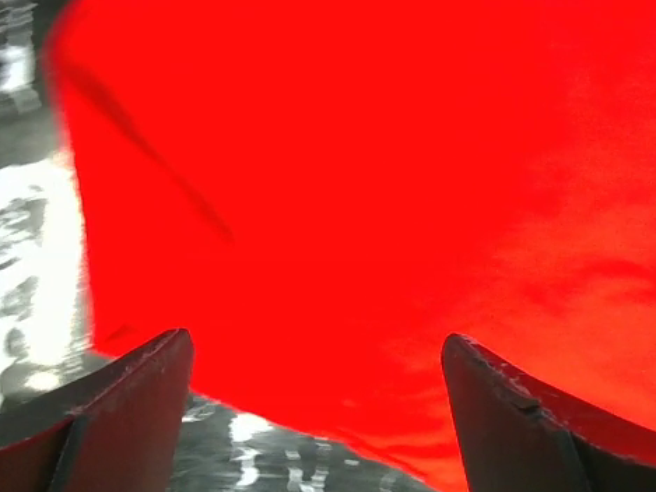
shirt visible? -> yep
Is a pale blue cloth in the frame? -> nope
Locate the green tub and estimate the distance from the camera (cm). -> green tub not visible
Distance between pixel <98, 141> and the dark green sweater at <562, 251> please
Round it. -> no dark green sweater visible
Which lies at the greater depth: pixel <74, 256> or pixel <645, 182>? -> pixel <645, 182>
